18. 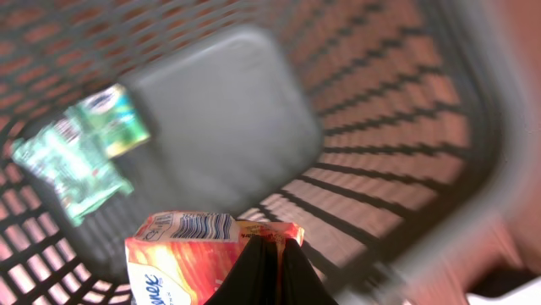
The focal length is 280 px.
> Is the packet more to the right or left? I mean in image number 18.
left
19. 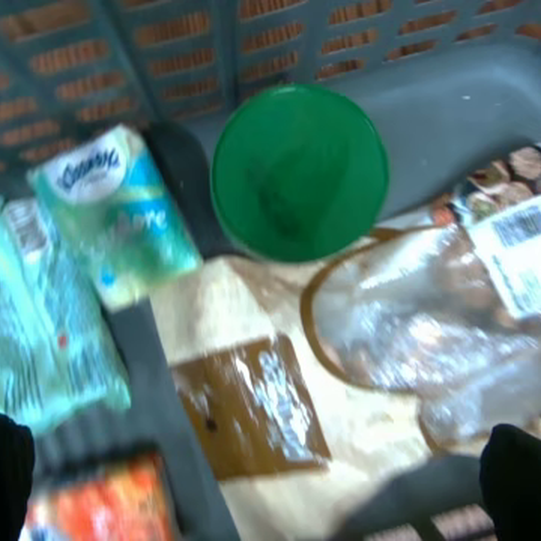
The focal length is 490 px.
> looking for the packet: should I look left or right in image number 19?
left
